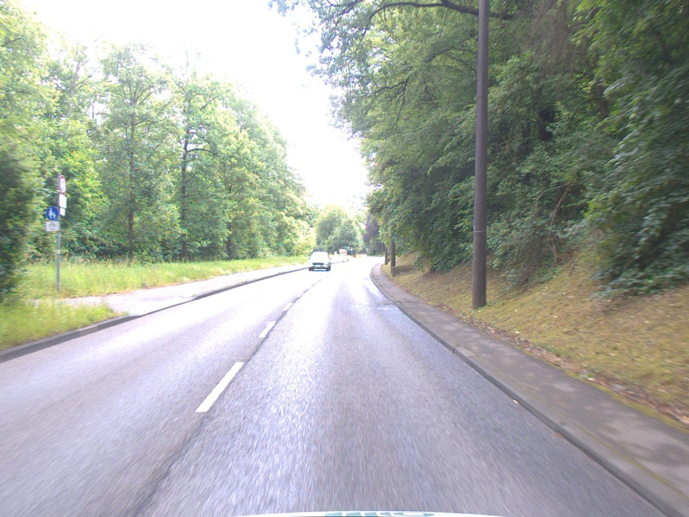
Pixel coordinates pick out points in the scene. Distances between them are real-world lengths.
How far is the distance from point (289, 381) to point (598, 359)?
391cm

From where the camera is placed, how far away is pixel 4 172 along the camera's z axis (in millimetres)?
13059

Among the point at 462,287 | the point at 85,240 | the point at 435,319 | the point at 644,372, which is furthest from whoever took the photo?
the point at 85,240

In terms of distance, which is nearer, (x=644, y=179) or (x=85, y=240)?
(x=644, y=179)

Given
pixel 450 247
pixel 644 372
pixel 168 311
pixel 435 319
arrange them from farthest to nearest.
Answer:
pixel 450 247
pixel 168 311
pixel 435 319
pixel 644 372

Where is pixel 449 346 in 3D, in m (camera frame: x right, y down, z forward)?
(1.77, 1.41, 11.66)

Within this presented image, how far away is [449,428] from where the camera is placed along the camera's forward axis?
250 inches

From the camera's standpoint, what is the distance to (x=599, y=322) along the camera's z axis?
10.8 meters

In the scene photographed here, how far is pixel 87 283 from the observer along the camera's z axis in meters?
22.9

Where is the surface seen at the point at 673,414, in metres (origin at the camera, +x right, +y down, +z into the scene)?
(2.96, 1.34, 6.27)

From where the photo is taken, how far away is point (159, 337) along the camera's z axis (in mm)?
12936

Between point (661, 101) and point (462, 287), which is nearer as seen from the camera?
point (661, 101)

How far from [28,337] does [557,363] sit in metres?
8.01

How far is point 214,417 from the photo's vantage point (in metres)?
6.61

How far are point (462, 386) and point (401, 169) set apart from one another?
21.0 meters

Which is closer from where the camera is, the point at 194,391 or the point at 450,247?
the point at 194,391

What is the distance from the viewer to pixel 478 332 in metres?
13.1

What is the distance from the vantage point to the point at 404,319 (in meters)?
16.8

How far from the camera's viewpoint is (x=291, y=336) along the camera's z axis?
13180 mm

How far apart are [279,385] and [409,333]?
236 inches

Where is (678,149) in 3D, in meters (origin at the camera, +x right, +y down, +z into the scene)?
(4.94, -1.54, 10.27)

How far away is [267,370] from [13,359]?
3725 millimetres

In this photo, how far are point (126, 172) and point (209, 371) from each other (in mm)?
31017
